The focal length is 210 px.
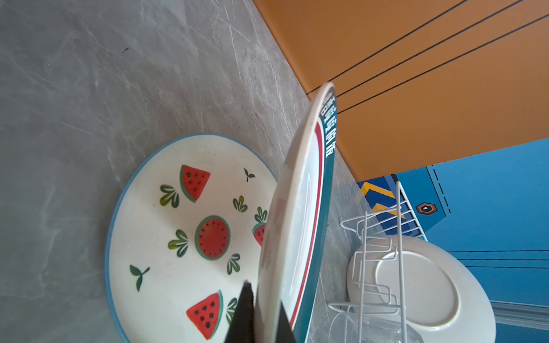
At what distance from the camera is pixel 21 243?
0.119 metres

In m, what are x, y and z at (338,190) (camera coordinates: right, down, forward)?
(0.136, 0.038, 0.475)

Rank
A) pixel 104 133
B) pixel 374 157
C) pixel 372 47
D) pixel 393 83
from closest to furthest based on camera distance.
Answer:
pixel 104 133
pixel 372 47
pixel 393 83
pixel 374 157

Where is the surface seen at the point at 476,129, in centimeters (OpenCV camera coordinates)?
(38.7, -7.6, 44.3)

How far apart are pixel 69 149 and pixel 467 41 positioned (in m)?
0.538

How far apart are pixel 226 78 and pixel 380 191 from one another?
51.4cm

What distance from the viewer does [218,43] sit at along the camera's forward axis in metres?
0.292

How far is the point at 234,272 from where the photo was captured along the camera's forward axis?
22.0cm

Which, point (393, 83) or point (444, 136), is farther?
point (444, 136)

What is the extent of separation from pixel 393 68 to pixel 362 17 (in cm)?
10.5

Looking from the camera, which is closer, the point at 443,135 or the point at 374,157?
the point at 443,135

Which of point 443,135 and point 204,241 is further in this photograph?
point 443,135

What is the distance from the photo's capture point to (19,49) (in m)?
0.137

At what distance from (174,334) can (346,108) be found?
19.08 inches

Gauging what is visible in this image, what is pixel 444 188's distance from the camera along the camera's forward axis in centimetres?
54.7

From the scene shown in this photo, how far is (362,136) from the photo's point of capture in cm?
52.9

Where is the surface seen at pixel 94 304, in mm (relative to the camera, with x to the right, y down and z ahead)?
(-125, 87, 139)

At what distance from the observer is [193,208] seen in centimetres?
20.3

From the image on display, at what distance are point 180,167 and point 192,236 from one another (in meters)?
0.063

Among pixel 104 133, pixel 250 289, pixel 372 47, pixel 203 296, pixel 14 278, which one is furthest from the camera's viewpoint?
pixel 372 47

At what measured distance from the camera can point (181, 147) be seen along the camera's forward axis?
0.201 metres

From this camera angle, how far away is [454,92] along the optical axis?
416 mm

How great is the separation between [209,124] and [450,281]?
16.41 inches
